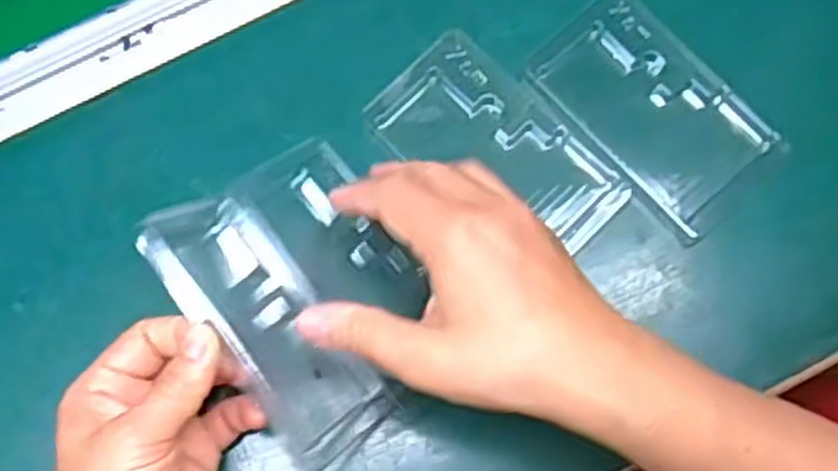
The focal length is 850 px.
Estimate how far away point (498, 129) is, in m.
0.420
